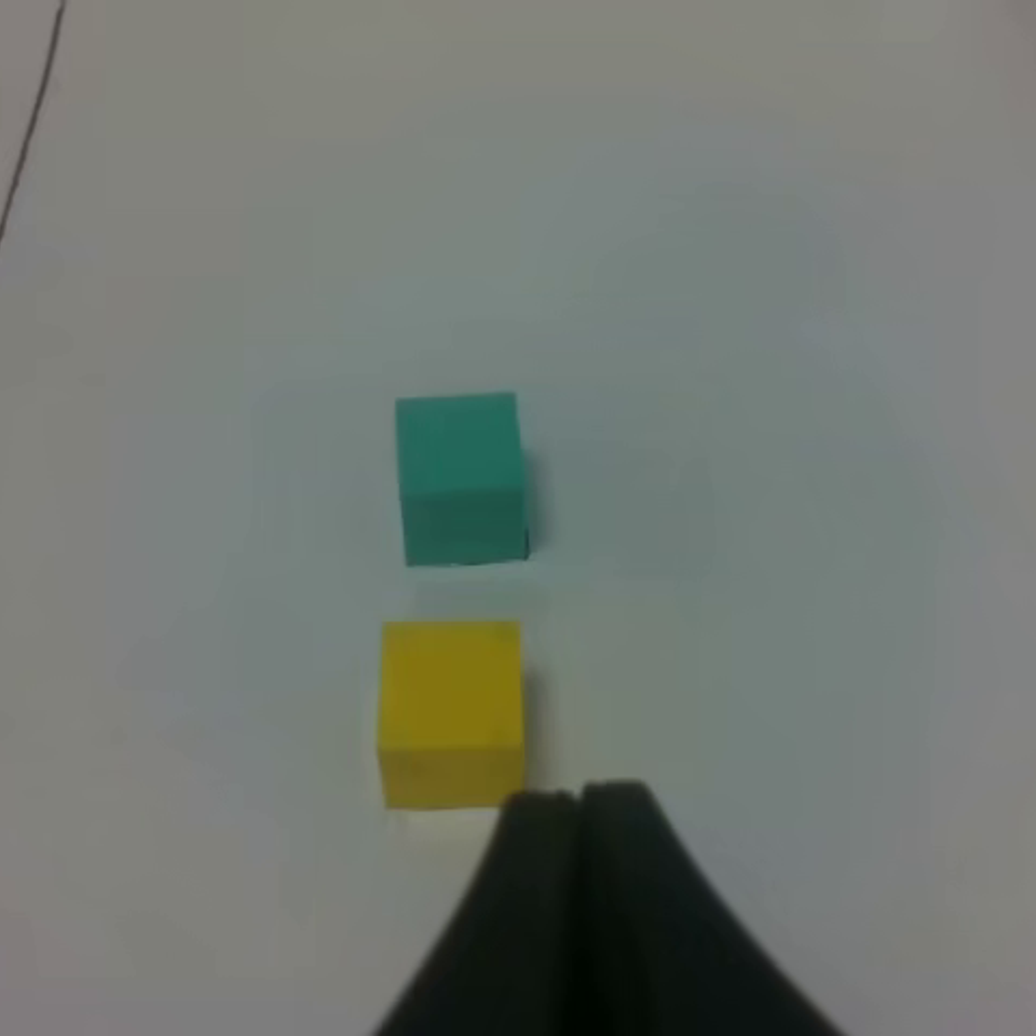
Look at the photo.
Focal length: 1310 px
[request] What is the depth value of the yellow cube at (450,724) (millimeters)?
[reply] About 360 millimeters.
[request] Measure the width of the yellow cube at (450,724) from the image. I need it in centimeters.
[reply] About 4 centimeters, judging by the image.
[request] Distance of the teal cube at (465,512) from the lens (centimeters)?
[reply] Its depth is about 42 centimeters.
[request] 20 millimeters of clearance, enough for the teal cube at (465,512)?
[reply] No.
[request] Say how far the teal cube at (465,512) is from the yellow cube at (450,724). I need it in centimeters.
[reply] About 8 centimeters, straight-line.
